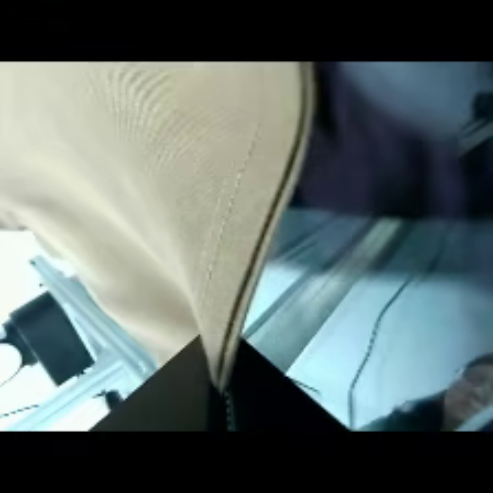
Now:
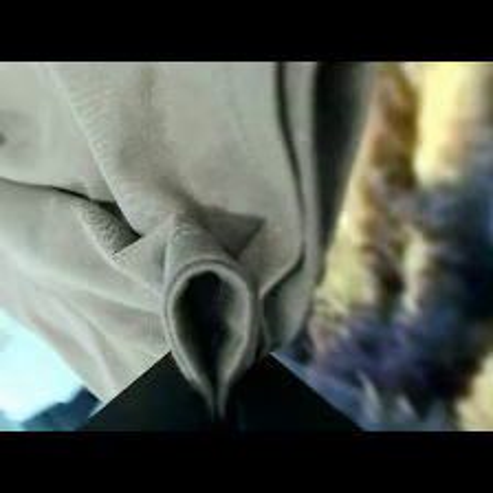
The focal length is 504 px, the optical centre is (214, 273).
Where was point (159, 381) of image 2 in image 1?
on the gripper
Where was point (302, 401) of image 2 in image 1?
on the gripper
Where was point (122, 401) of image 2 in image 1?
on the gripper
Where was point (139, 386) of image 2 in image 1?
on the gripper
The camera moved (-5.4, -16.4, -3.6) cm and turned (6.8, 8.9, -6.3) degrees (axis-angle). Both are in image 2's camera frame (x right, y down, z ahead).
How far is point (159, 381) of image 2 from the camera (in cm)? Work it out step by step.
Same point in image 1: it moves with the camera, so can't triangulate
Estimated depth: about 14.4 cm
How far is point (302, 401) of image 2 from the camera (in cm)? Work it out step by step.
Same point in image 1: it moves with the camera, so can't triangulate
Estimated depth: about 13.4 cm
